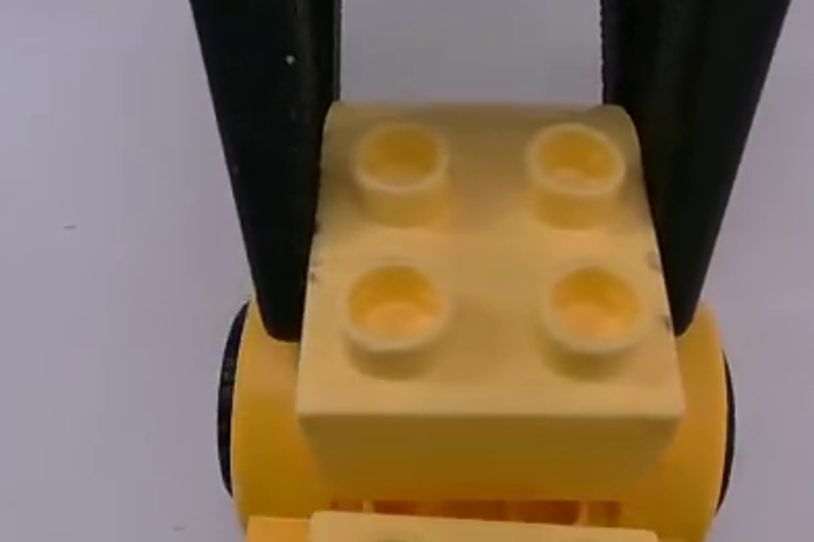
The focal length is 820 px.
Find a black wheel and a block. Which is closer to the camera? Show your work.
Black wheel: at (223, 410), depth ≈ 9.5 cm
Block: at (491, 351), depth ≈ 7.0 cm
Comparison: 7.0 < 9.5
Closer to the camera: block
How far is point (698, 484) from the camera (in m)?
0.091
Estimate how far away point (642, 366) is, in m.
0.070
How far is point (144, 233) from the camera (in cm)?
13.9
